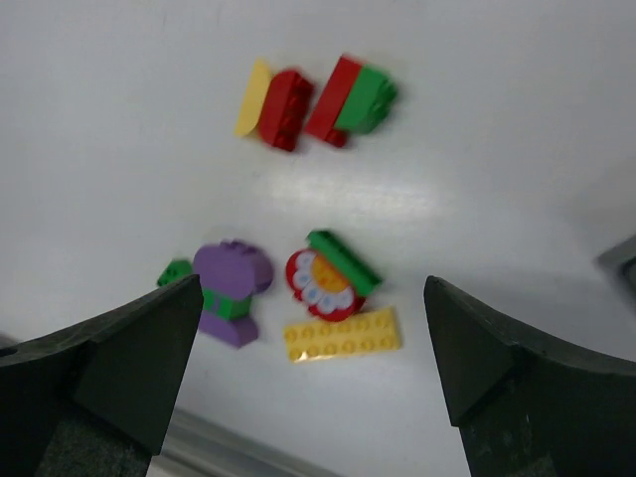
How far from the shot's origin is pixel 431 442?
297 millimetres

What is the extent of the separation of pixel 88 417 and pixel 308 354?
250 millimetres

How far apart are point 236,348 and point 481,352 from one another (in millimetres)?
264

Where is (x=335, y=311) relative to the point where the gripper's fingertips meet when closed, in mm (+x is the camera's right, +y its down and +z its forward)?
(12, 37, 140)

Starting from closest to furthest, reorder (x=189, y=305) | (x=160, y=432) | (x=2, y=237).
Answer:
(x=160, y=432) → (x=189, y=305) → (x=2, y=237)

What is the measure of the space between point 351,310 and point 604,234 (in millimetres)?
176

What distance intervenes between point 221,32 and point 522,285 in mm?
333

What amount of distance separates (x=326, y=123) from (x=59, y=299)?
1.255 ft

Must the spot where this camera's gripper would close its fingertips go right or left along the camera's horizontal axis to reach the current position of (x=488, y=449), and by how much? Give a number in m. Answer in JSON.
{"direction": "right", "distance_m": 0.044}

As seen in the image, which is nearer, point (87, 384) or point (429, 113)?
point (87, 384)

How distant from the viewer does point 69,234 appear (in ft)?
1.433

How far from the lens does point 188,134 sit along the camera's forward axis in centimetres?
37.1

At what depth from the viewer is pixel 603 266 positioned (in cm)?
25.1

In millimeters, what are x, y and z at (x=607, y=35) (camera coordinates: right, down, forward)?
(181, -129, 248)

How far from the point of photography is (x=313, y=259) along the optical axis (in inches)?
11.57

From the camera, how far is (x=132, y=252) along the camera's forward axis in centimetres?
40.2

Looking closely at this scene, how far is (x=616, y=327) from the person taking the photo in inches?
9.89

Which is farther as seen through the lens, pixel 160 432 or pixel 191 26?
pixel 191 26

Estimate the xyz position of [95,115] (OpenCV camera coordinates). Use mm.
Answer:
(-249, -129, 415)

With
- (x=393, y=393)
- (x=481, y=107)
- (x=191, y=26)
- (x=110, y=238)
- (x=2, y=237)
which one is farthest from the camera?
(x=2, y=237)

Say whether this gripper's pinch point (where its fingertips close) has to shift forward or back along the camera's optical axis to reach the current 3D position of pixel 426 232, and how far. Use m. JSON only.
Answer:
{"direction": "forward", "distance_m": 0.144}

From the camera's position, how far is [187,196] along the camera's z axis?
37.4 centimetres

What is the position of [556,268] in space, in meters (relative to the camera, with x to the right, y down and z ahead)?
(0.156, 0.023, 0.263)

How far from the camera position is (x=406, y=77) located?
0.969ft

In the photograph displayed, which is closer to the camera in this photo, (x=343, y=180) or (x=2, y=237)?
(x=343, y=180)

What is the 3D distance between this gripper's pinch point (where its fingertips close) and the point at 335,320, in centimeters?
14.9

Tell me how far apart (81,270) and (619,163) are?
1.653 feet
